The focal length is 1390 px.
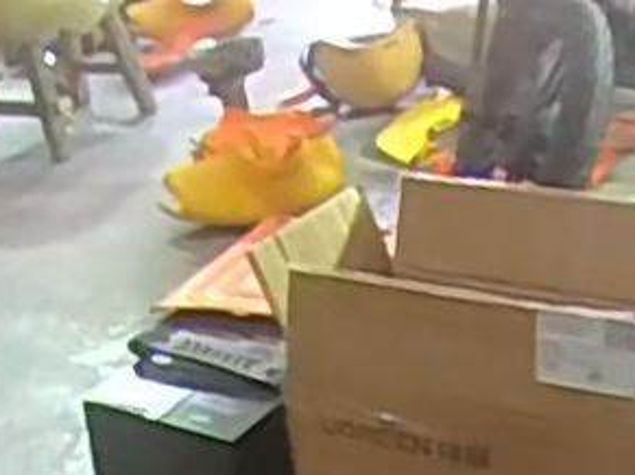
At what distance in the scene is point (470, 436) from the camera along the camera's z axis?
0.926m

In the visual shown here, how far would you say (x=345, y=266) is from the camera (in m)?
0.946

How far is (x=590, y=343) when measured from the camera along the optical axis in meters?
0.841

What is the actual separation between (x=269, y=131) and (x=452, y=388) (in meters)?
0.936

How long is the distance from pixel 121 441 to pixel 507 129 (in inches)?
32.99

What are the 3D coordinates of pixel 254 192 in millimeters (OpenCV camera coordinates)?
(-85, -60, 1871)

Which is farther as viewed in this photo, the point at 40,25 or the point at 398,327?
the point at 40,25

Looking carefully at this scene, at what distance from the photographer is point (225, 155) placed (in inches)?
72.81

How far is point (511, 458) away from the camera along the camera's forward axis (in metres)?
0.922

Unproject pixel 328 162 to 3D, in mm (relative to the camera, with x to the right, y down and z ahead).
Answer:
(14, -98, 1818)

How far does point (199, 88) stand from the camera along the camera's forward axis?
1843 mm

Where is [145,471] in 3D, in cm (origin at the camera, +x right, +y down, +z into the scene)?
(-12.7, 17.3, 102.3)

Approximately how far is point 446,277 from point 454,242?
0.141 ft

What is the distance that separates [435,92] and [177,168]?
1.571ft

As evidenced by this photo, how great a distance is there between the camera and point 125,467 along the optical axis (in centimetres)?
102.3

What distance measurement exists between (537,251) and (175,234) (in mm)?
782

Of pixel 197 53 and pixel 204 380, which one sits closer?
pixel 204 380

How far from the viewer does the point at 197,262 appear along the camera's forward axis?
1686mm

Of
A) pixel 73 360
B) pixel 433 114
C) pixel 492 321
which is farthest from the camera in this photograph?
pixel 433 114

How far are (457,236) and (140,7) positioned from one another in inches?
43.85

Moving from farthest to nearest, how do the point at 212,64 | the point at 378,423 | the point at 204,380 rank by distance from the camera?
the point at 212,64 > the point at 204,380 > the point at 378,423

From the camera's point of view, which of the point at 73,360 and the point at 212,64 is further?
the point at 212,64

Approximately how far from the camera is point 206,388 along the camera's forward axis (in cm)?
104.7
